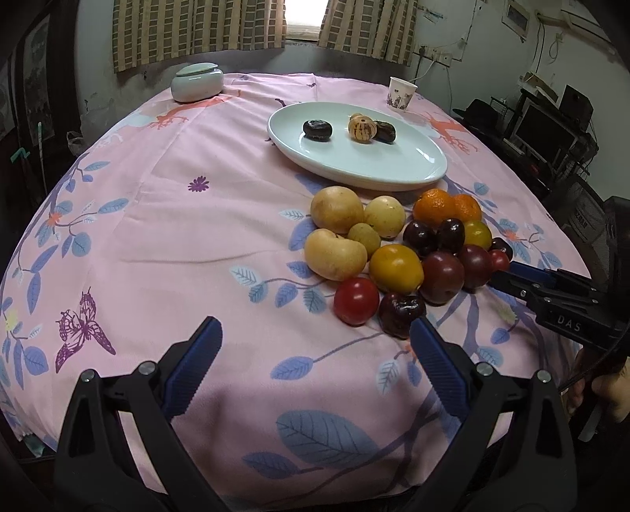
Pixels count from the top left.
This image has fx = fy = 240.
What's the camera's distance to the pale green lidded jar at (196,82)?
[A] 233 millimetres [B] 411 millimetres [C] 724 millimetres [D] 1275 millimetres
[B]
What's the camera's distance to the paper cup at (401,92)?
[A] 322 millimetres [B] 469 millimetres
[B]
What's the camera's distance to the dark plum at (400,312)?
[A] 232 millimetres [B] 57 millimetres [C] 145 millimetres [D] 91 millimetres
[C]
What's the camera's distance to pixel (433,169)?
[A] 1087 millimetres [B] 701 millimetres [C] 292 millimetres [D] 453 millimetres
[C]
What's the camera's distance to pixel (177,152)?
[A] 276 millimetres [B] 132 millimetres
[A]
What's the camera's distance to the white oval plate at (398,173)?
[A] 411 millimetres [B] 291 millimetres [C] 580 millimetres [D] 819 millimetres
[B]
